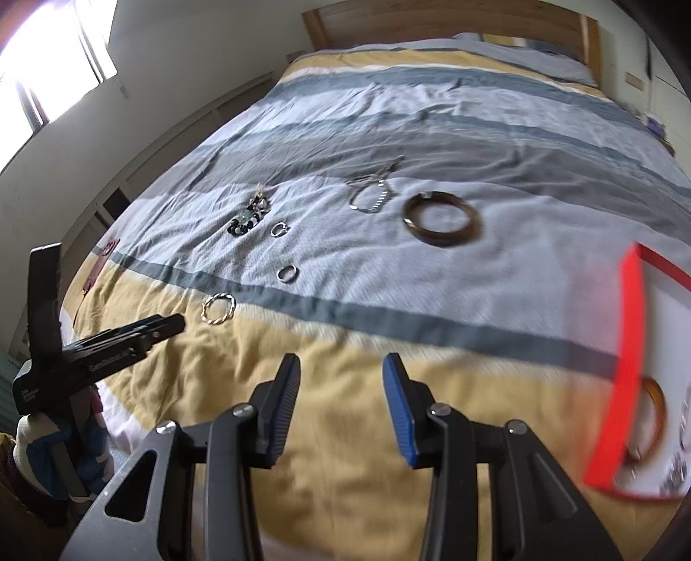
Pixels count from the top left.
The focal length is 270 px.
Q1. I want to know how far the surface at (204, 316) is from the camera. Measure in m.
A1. 0.249 m

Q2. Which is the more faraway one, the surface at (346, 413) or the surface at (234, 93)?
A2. the surface at (234, 93)

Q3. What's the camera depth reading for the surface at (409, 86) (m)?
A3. 0.581 m

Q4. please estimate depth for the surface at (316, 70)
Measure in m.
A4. 0.930 m

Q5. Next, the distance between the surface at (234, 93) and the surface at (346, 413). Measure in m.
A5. 1.936 m

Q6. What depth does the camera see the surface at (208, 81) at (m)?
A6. 1.088 m

